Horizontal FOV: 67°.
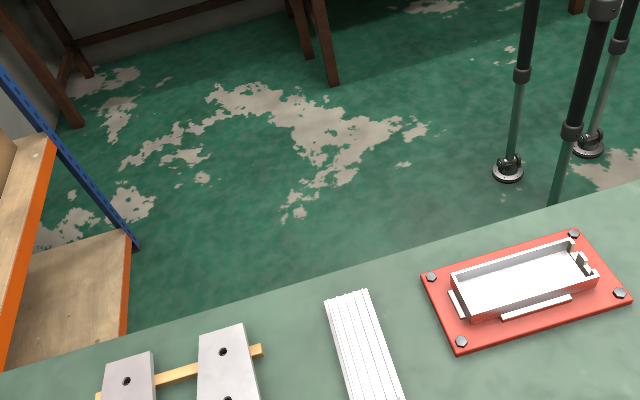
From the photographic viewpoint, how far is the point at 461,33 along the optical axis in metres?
2.148

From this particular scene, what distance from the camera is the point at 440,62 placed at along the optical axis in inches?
80.10

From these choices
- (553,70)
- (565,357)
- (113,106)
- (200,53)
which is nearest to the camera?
(565,357)

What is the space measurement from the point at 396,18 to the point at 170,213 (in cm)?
143.9

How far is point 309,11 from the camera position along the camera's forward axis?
213.1 cm

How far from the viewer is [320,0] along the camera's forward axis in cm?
177.8

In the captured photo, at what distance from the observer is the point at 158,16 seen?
7.864 feet

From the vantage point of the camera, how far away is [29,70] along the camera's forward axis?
218.8 centimetres

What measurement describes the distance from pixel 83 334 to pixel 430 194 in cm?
112.1

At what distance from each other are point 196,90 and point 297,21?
57.3 centimetres

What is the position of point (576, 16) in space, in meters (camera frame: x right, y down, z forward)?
(1.106, -0.791, 2.067)

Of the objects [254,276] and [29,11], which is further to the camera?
[29,11]

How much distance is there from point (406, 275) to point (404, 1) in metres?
2.288

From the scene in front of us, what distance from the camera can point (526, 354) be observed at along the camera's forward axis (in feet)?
1.240

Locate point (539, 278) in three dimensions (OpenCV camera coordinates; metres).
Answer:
(0.186, 0.067, 0.406)

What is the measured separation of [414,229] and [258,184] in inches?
23.66

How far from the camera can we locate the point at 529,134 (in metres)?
1.662

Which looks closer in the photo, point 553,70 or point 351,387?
point 351,387

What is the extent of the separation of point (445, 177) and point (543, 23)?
1.001m

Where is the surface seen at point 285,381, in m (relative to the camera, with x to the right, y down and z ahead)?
(-0.029, 0.152, 0.401)

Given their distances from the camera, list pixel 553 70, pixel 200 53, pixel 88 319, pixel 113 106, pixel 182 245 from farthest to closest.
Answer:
pixel 200 53
pixel 113 106
pixel 553 70
pixel 182 245
pixel 88 319

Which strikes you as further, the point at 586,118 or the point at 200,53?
the point at 200,53

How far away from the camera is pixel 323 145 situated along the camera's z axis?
5.996ft
